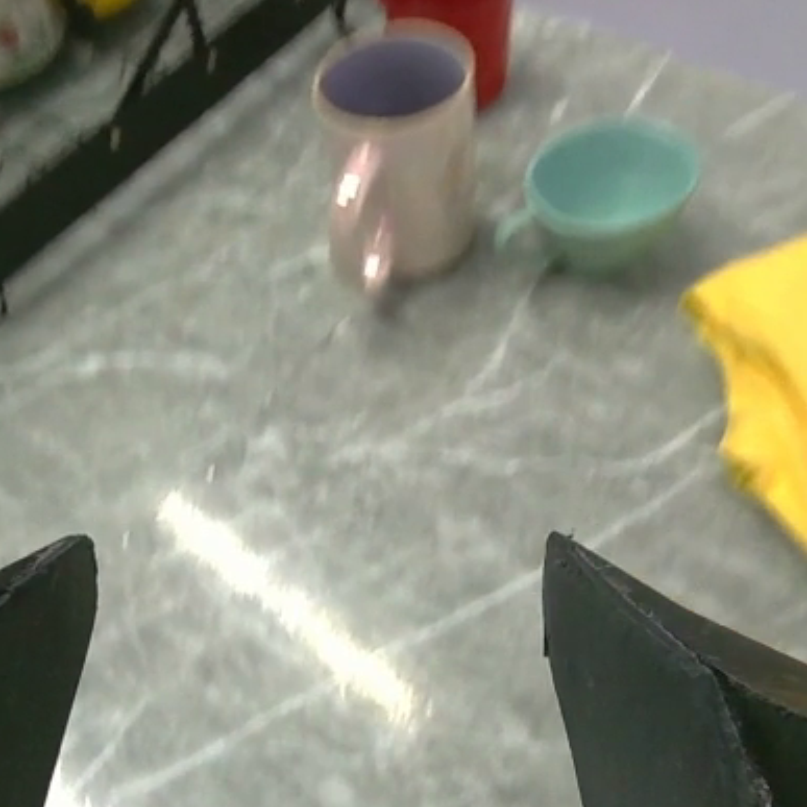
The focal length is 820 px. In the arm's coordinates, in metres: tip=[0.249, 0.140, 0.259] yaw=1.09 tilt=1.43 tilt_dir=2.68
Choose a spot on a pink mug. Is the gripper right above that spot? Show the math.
Pink mug: pixel (395, 88)
Where the gripper would land: (426, 795)
Gap right in the picture: about 0.006 m (measured parallel to the ground, though from here the point appears left of the landing spot)
Gap up in the picture: about 0.364 m
Picture right, in the arm's axes = (cos(yaw), sin(yaw)) = (cos(1.09), sin(1.09)) = (0.462, 0.887)
Picture up, in the arm's axes = (-sin(yaw), cos(yaw)) = (-0.887, 0.462)
Move = gap right * picture right + gap up * picture up = 0.006 * (0.462, 0.887) + 0.364 * (-0.887, 0.462) = (-0.320, 0.173) m
Goal = tip + move = (0.249, 0.140) + (-0.320, 0.173) = (-0.071, 0.313) m
Distance to move = sqrt((-0.320)^2 + 0.173^2) = 0.364 m
Lined up (within 0.02 m)? 0.364 >= 0.02, so no
